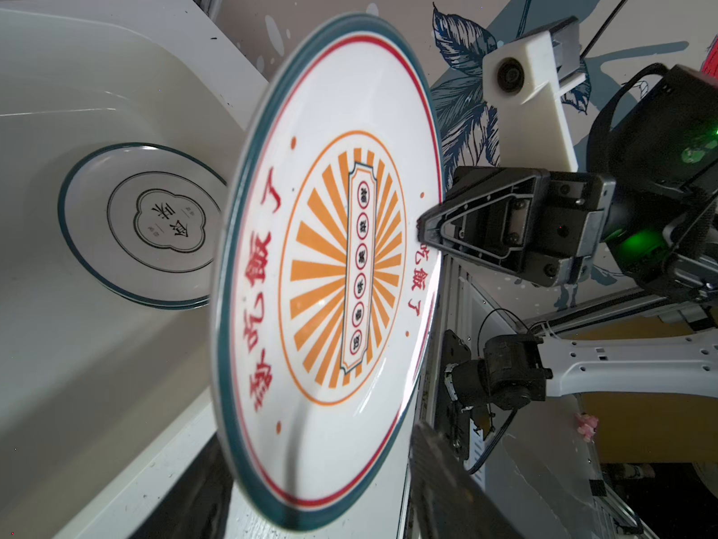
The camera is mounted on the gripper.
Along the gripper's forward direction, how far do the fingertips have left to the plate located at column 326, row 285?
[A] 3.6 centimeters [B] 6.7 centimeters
A

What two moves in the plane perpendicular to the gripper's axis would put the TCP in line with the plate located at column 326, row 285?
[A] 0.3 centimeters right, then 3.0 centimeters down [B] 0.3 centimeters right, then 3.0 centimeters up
B

